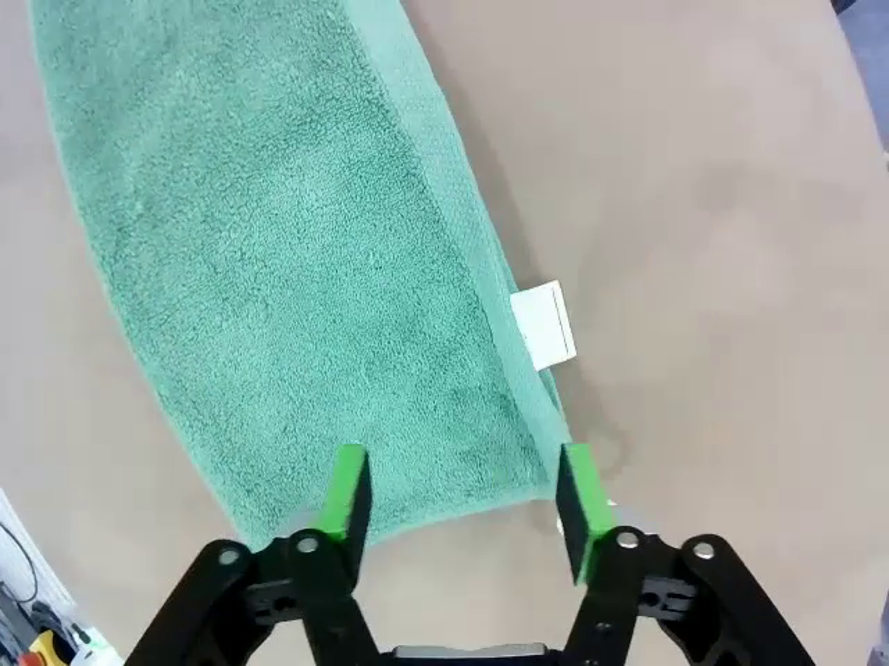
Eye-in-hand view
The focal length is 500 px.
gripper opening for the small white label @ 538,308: 0.7 inches
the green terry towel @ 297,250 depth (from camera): 7.7 inches
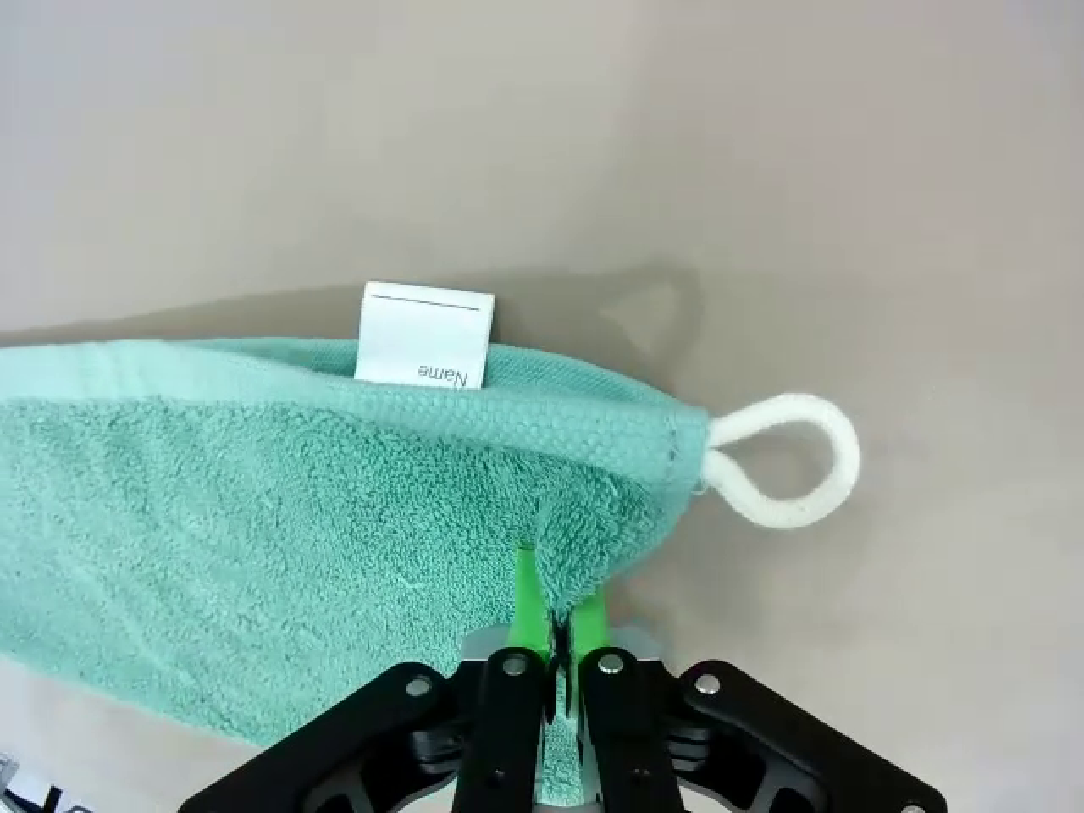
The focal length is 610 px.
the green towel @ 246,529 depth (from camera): 6.2 inches
